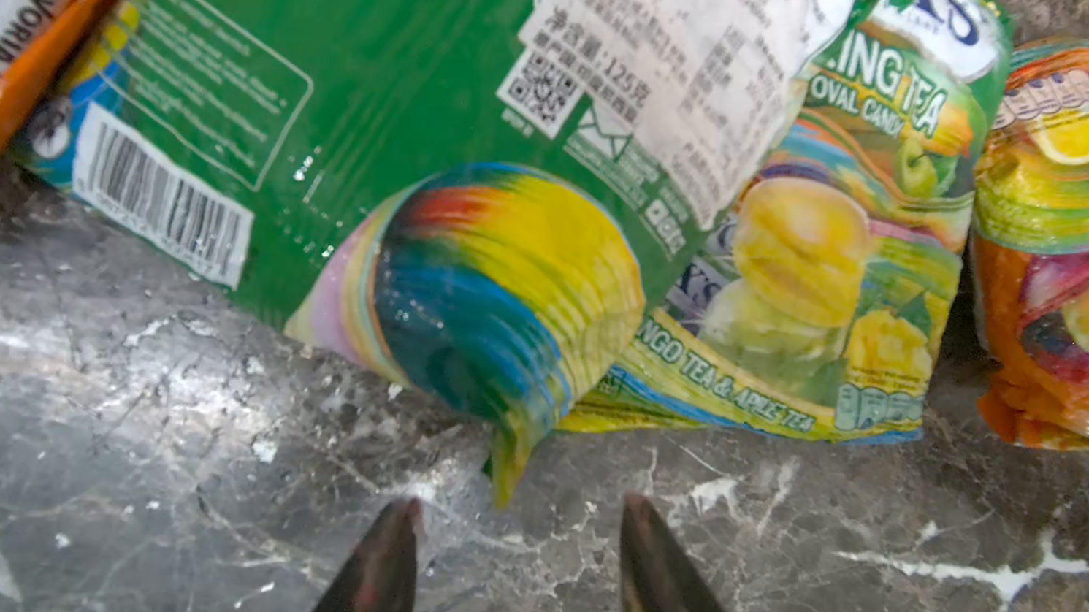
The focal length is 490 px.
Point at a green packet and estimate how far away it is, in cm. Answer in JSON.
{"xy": [789, 342], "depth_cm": 12.4}
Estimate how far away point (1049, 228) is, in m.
0.157
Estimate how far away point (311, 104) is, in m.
0.081
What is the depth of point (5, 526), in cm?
10.7
